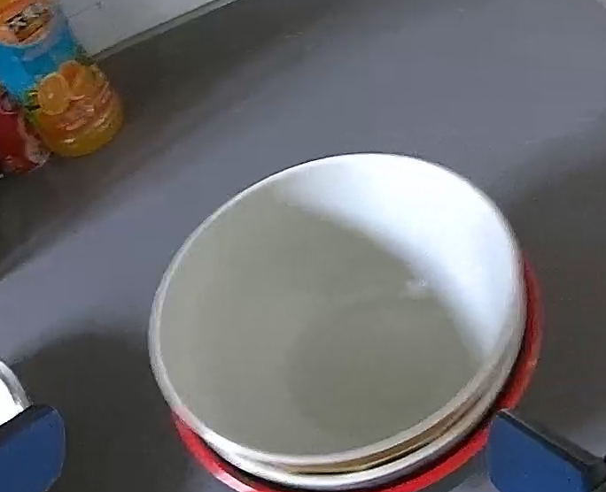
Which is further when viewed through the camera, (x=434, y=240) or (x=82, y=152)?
(x=82, y=152)

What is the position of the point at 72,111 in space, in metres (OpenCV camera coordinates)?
(-0.199, -0.118, 0.539)

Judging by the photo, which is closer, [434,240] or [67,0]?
[434,240]

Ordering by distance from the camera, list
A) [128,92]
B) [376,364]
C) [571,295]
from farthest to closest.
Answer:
[128,92] → [571,295] → [376,364]

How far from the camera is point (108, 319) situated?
0.444 metres

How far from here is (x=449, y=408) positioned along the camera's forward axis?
8.26 inches

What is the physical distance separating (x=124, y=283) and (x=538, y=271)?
0.924ft

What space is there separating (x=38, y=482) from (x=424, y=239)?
0.743 feet

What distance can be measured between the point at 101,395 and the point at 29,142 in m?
0.291

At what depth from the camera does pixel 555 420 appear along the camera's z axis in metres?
0.306

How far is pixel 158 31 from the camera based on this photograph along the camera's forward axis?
0.590 m

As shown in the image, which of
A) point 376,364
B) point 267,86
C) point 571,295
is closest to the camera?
point 376,364

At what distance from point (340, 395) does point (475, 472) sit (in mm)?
78

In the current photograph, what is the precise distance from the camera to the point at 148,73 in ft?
2.006

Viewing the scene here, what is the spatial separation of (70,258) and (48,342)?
0.077m

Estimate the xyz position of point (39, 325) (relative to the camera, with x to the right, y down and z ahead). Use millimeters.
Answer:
(-197, 59, 463)

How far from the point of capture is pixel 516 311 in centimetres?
23.7

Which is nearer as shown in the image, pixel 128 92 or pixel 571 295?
pixel 571 295

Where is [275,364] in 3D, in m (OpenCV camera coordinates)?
(-0.013, 0.056, 0.311)

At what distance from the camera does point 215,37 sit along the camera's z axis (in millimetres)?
598

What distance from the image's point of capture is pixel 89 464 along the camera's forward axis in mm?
375

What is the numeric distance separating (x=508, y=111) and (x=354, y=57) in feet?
0.498

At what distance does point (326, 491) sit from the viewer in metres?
0.237
